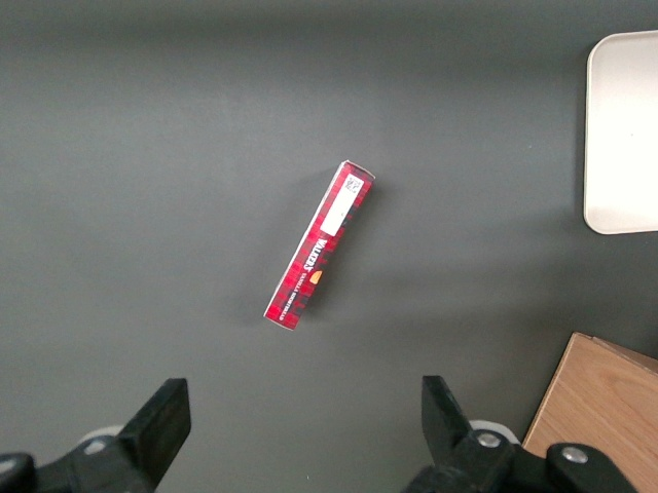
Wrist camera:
depth reading for the point at [455, 303] (cm) ... 57
nearest to cam (the point at [346, 89]|the point at [416, 458]) ... point at [346, 89]
range to the point at [59, 235] (cm) ... 54
the point at [315, 311] observed depth (cm) ... 57
the point at [27, 71] depth value (cm) ... 51
the point at [551, 138] observed depth (cm) ... 53
